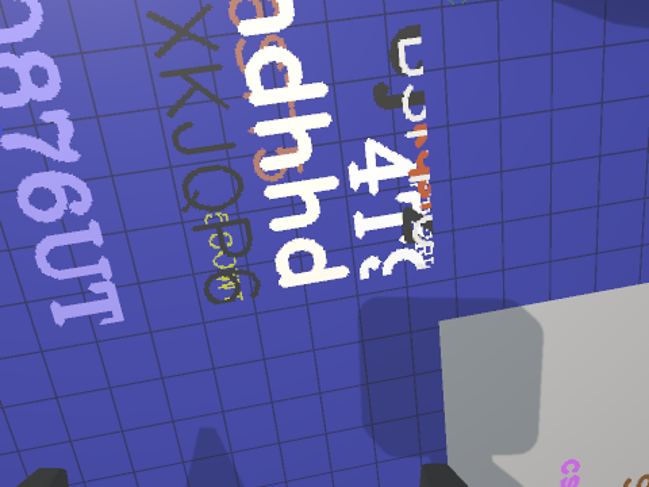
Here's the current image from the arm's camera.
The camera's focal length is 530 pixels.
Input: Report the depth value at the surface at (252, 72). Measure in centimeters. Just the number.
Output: 15.4
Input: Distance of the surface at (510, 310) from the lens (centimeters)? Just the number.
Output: 19.1
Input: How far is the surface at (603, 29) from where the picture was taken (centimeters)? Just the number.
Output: 16.7
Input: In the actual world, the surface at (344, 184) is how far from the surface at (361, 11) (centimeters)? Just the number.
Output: 5.0
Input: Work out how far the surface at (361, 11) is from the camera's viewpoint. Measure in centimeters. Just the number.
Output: 15.4
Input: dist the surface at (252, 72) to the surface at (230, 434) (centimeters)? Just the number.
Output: 12.2
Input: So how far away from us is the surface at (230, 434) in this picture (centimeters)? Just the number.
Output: 18.8
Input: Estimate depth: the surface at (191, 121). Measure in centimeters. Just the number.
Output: 15.5
